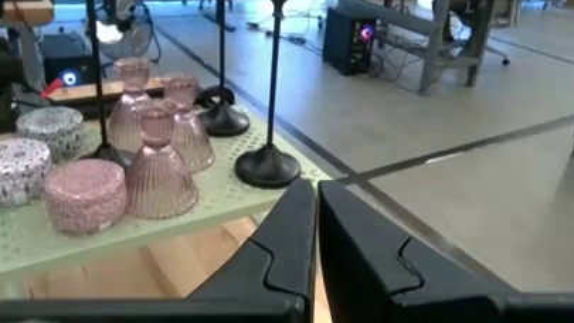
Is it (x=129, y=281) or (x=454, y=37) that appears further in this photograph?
(x=454, y=37)

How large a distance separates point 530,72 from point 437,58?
126.7 centimetres

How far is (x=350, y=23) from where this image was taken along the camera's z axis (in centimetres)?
353.0

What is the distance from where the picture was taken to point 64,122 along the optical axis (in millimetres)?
453

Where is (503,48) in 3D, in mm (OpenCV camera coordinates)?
(2234, -1164, 4676)

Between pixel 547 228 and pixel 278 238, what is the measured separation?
7.809 ft

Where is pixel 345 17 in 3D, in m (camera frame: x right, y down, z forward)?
(0.459, -1.141, 3.576)

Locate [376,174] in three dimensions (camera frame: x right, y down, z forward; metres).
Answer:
(0.464, 0.066, 2.417)

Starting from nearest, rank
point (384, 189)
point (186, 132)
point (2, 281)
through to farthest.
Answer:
point (2, 281) → point (186, 132) → point (384, 189)

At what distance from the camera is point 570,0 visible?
5077mm

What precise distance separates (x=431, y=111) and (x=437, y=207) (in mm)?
1198

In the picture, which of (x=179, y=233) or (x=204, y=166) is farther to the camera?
(x=204, y=166)

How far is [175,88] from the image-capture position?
17.55 inches

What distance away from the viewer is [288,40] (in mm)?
4523

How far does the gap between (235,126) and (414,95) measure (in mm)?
3118

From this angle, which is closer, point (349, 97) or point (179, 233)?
point (179, 233)

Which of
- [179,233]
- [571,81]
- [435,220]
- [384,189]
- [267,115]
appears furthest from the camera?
[571,81]

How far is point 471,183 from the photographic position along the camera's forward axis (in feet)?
7.928

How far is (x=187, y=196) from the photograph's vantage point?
1.347 feet

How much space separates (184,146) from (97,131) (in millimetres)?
134

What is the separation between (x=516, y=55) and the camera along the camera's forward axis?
14.718 ft

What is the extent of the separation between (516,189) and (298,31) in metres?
2.996

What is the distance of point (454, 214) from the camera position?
7.100 feet
